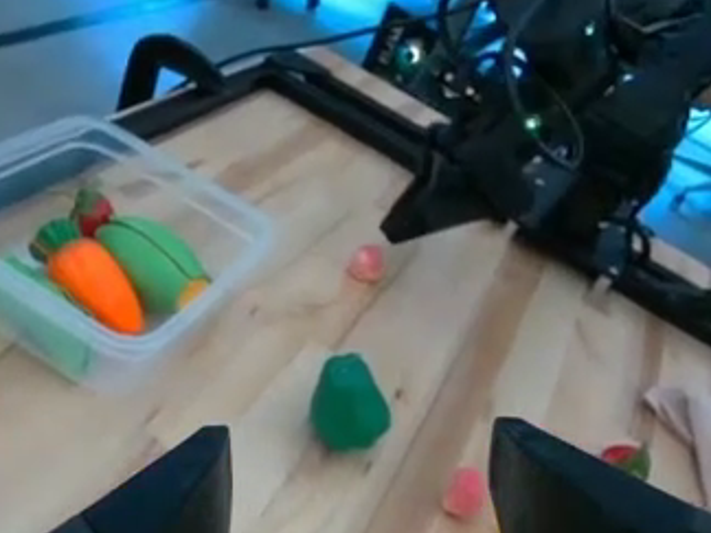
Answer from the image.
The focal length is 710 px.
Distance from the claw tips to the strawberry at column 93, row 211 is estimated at 411mm.
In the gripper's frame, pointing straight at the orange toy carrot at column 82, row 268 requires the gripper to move down.
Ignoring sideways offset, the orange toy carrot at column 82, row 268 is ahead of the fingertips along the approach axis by 317mm.
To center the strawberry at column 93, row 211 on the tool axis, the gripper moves 146mm left and 34mm down.
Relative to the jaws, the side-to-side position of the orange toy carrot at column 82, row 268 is 137mm left.
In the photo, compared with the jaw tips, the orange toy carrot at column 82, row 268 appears higher.
